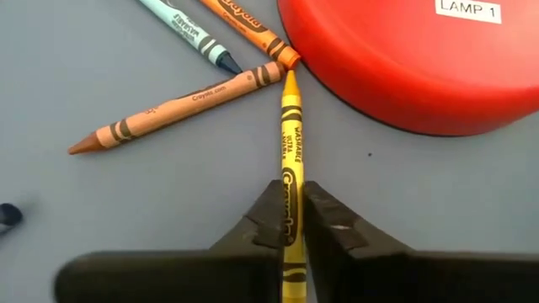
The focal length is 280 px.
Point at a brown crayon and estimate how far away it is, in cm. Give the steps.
Position in the image: (184, 106)
Endpoints: (69, 152), (283, 67)
Size in the image = √((283 − 69)² + (152 − 67)²) = 230 px
True size ≈ 8.8 cm
Distance = focal length × true size ÷ size in the image = 280 × 8.8 ÷ 230 = 10.7 cm
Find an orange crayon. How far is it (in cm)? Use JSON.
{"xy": [272, 49], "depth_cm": 11.3}
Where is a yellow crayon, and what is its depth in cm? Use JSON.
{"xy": [295, 266], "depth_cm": 9.3}
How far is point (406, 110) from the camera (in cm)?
10.3
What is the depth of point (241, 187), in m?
0.104
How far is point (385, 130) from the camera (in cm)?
11.3
